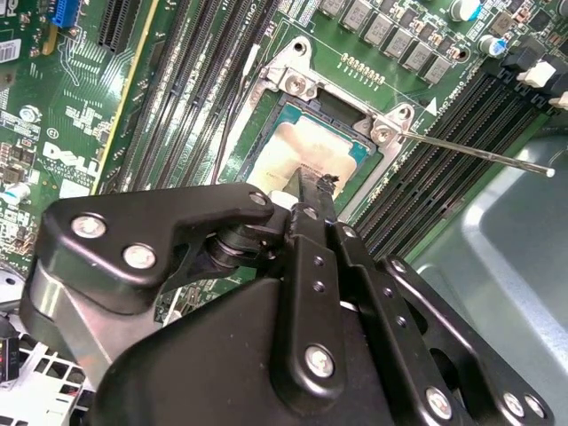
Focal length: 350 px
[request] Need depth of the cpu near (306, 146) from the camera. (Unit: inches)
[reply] 6.3 inches.
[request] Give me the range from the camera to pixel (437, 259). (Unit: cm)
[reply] Approximately 19.5 centimeters.
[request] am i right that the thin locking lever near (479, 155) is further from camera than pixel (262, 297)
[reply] Yep.
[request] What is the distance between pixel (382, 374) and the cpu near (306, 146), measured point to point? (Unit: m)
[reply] approx 0.108 meters
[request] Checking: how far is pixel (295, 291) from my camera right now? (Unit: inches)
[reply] About 3.0 inches from the camera.
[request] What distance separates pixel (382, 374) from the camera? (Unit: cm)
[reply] Its depth is about 7.5 centimeters.
